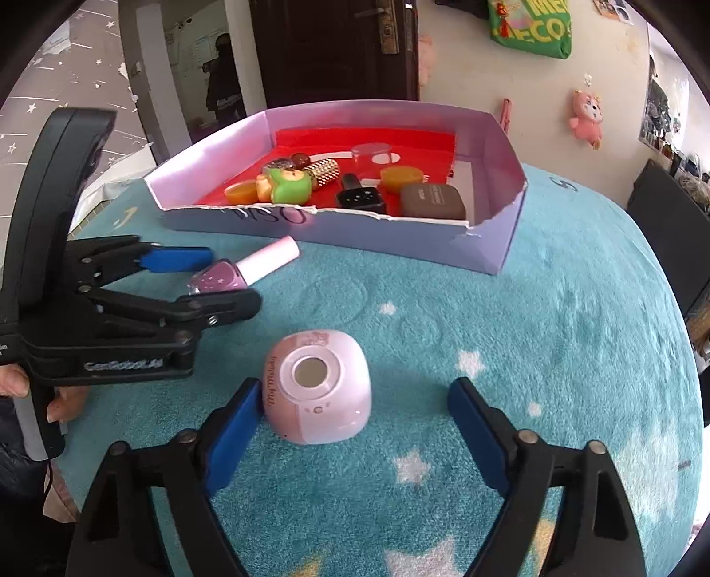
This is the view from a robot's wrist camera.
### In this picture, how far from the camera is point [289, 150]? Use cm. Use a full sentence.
The estimated depth of point [289, 150] from the camera is 33.1 cm.

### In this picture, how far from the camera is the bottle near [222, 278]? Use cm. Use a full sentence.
The estimated depth of the bottle near [222, 278] from the camera is 14.7 cm.

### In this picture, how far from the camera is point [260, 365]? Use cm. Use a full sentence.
The estimated depth of point [260, 365] from the camera is 13.4 cm.

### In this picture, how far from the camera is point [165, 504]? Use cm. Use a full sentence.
The estimated depth of point [165, 504] from the camera is 8.4 cm.

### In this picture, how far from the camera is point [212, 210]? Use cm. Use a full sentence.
The estimated depth of point [212, 210] from the camera is 17.4 cm.

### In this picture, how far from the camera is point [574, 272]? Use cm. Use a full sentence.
The estimated depth of point [574, 272] from the camera is 15.6 cm.

